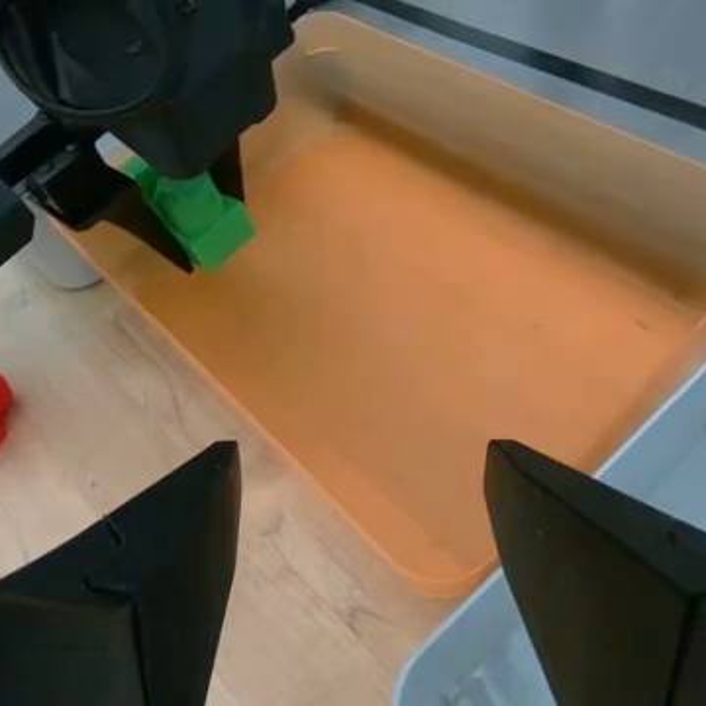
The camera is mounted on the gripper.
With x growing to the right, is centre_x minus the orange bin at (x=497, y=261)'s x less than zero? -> yes
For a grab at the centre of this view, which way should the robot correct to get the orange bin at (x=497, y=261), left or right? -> right
